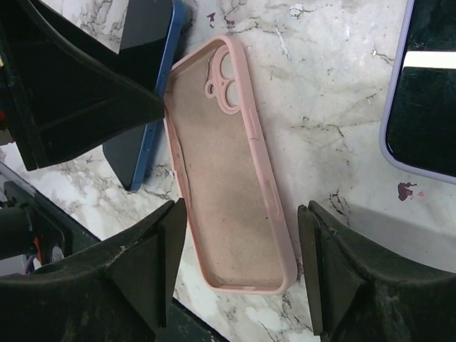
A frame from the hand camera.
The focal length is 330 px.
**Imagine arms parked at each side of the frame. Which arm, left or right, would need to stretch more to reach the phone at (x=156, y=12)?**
right

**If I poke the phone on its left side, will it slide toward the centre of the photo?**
yes

